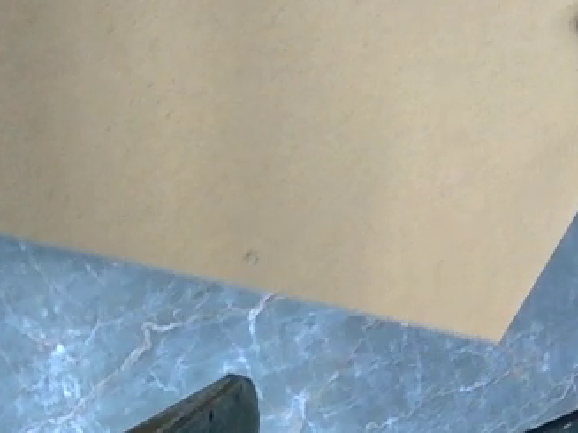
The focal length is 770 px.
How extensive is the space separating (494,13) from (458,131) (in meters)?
0.040

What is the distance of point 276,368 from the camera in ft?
1.202

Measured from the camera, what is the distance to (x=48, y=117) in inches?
9.41

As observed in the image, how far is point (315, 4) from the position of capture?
233mm

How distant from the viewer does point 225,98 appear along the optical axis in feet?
0.797

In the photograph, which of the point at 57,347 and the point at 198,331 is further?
the point at 198,331

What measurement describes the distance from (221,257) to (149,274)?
7.6 cm

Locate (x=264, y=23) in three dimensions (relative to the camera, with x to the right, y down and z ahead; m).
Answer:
(-0.005, -0.055, 0.234)

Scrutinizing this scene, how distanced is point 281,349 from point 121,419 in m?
0.078

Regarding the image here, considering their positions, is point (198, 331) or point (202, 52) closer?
point (202, 52)

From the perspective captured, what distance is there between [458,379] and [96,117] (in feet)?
0.882

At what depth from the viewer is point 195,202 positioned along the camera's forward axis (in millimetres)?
257

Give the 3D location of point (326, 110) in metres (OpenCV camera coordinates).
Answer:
(0.013, -0.033, 0.249)

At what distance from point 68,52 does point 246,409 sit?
12.6 cm

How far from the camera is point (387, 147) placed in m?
0.257

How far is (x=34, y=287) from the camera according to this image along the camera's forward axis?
0.313m

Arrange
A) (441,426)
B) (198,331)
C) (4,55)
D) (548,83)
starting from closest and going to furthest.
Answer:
1. (4,55)
2. (548,83)
3. (198,331)
4. (441,426)

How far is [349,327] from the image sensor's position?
0.389 metres

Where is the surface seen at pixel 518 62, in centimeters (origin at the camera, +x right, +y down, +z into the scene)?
(7.5, -5.1, 24.8)

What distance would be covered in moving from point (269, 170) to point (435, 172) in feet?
0.184

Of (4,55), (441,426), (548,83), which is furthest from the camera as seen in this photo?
(441,426)

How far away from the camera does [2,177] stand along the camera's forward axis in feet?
0.805

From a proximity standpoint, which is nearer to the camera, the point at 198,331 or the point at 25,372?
the point at 25,372
